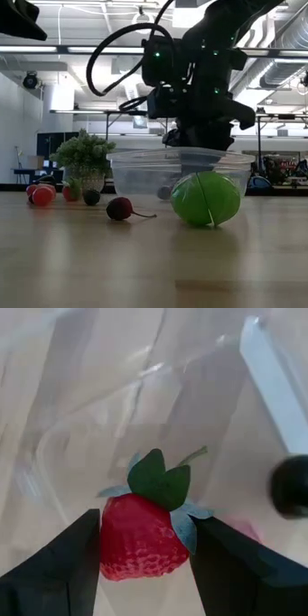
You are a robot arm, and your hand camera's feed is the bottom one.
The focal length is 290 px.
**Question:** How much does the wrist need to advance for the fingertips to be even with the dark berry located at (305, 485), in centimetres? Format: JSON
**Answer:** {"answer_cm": 1.4}

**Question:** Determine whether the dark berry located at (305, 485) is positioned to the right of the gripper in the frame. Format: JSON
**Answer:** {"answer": true}

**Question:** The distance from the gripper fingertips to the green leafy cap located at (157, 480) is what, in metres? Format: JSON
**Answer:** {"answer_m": 0.017}

